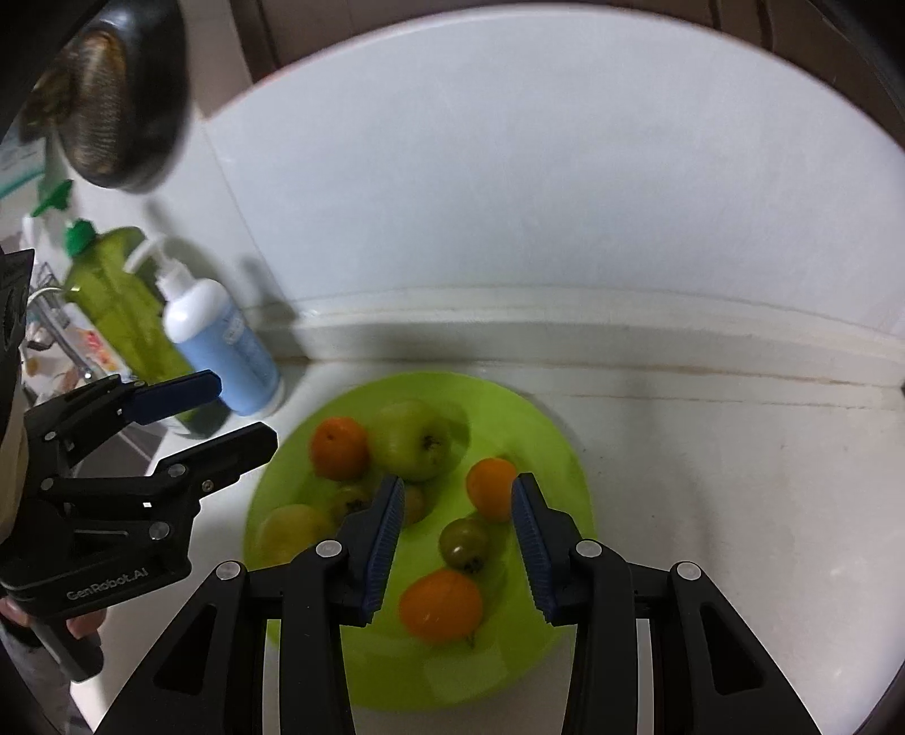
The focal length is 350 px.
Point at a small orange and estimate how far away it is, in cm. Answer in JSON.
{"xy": [488, 483], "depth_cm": 17.9}
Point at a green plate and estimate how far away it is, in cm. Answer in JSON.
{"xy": [397, 672], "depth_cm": 13.4}
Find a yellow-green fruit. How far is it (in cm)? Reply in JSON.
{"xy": [290, 529], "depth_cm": 15.8}
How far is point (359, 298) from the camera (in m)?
0.270
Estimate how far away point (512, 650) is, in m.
0.132
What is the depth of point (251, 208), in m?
0.210
